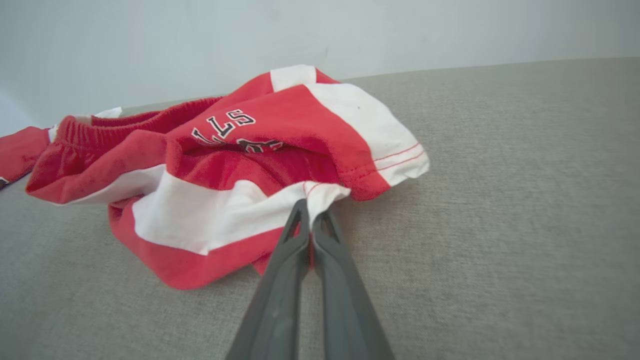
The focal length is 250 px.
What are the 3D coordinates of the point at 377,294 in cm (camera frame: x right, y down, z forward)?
(2.9, 4.9, 12.5)

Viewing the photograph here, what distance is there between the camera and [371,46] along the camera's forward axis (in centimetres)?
47.2

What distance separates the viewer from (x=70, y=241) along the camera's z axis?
0.202 metres

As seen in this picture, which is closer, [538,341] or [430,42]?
[538,341]

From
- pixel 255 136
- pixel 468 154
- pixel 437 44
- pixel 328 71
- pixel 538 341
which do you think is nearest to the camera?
pixel 538 341

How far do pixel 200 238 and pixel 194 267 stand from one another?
0.017 m

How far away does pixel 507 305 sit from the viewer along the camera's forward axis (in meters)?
0.110

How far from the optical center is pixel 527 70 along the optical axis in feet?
0.854

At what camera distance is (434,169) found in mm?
172

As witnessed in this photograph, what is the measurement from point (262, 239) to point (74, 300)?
0.151 metres

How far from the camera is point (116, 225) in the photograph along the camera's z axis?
16.7 centimetres

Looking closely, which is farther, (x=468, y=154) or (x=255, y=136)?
(x=468, y=154)

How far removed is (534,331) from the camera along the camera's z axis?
102 mm

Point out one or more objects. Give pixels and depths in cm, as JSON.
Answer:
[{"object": "cloth", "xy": [225, 165], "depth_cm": 15.1}]

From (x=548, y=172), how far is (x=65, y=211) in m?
0.406

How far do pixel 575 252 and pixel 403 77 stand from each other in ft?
0.874

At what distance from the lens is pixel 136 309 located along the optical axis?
149 mm

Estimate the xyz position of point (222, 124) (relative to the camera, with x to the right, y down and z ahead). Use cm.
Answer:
(-5.9, -4.5, 14.9)
